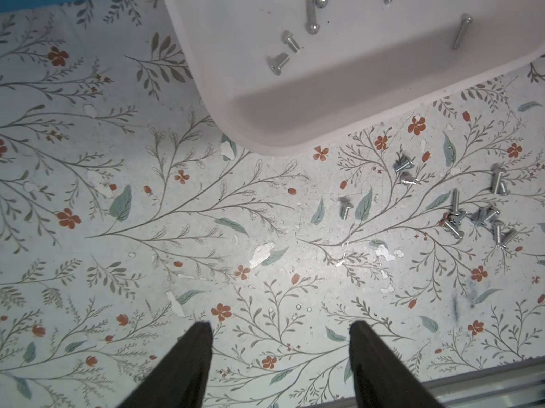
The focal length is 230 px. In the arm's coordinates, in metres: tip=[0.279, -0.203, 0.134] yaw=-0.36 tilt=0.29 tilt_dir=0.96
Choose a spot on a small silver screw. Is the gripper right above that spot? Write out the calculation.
Small silver screw: pixel (499, 171)
Where the gripper would land: (276, 231)
Error right in the picture ≈ 0.215 m
Error up in the picture ≈ 0.053 m
Picture right, in the arm's axes = (cos(yaw), sin(yaw)) = (cos(-0.36), sin(-0.36)) = (0.936, -0.352)
Picture up, in the arm's axes = (-sin(yaw), cos(yaw)) = (0.352, 0.936)
Move = error right × picture right + error up × picture up = 0.215 × (0.936, -0.352) + 0.053 × (0.352, 0.936) = (0.220, -0.026) m
Target = tip + move = (0.279, -0.203) + (0.220, -0.026) = (0.499, -0.229) m
Length of the move = √(0.220² + (-0.026)²) = 0.222 m
Lined up (within 0.02 m)? 0.222 ≥ 0.02, so no
